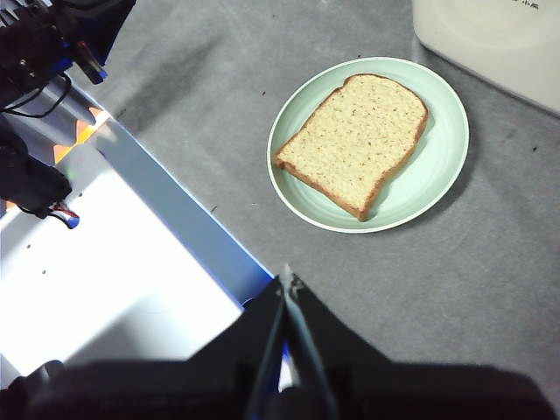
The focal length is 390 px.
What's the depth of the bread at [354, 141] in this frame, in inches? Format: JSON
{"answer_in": 16}
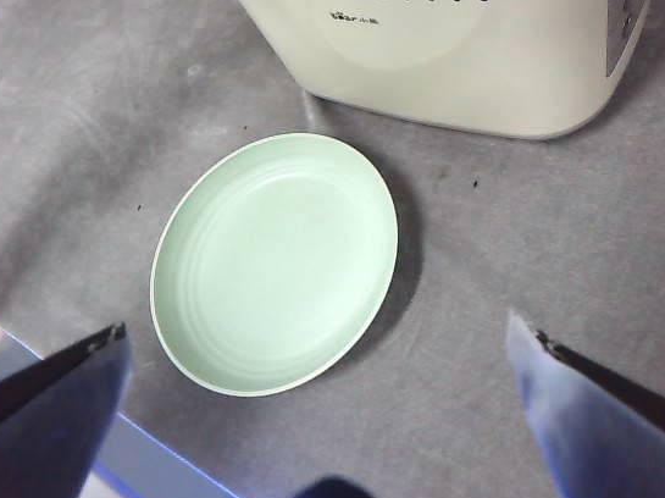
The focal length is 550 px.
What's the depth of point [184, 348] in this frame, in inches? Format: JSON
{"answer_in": 16}
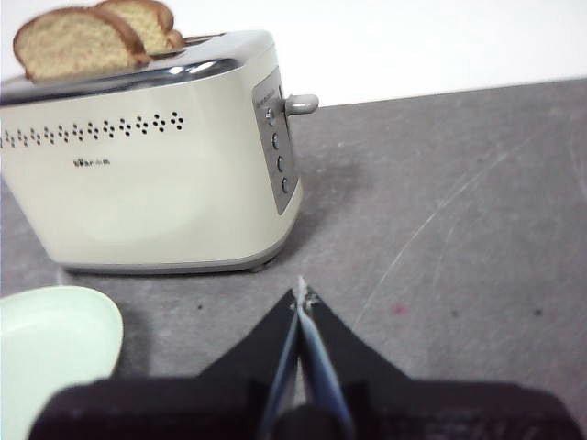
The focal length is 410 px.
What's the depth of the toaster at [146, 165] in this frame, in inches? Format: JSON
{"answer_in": 12}
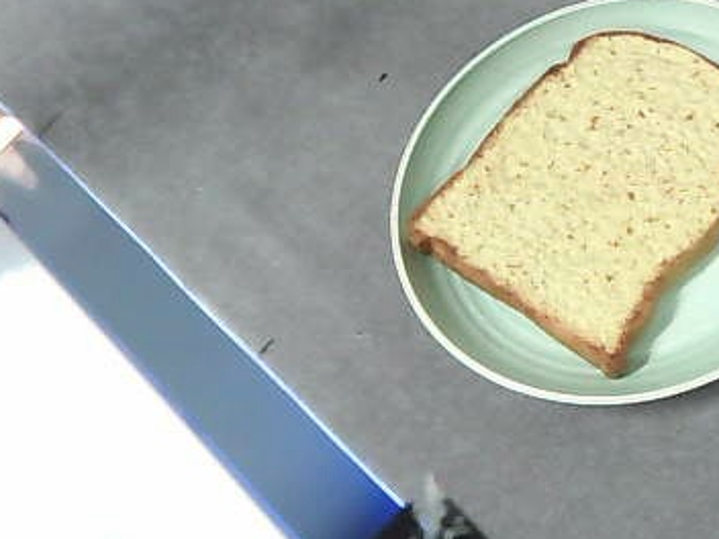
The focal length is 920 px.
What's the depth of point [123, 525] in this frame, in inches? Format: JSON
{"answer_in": 17}
